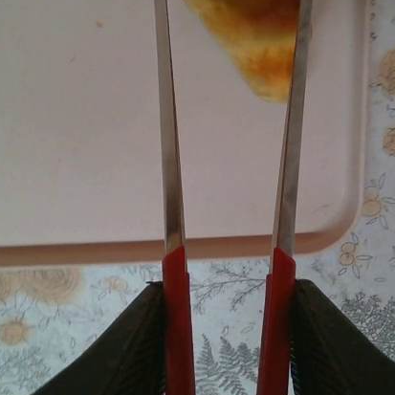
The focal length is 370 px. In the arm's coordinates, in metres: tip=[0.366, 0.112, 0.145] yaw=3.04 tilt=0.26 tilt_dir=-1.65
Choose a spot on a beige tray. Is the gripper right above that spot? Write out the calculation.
Beige tray: pixel (36, 86)
Where the gripper would land: (227, 183)
Error right in the image ≈ -0.108 m
Error up in the image ≈ 0.060 m
Image right, in the arm's axes = (cos(yaw), sin(yaw)) = (cos(3.04), sin(3.04)) = (-0.995, 0.101)
Image up, in the arm's axes = (-sin(yaw), cos(yaw)) = (-0.101, -0.995)
Move = error right × image right + error up × image up = -0.108 × (-0.995, 0.101) + 0.060 × (-0.101, -0.995) = (0.101, -0.071) m
Target = tip + move = (0.366, 0.112) + (0.101, -0.071) = (0.467, 0.041) m
Distance to move = √(0.101² + (-0.071)²) = 0.123 m
Lined up (within 0.02 m)? 0.123 ≥ 0.02, so no
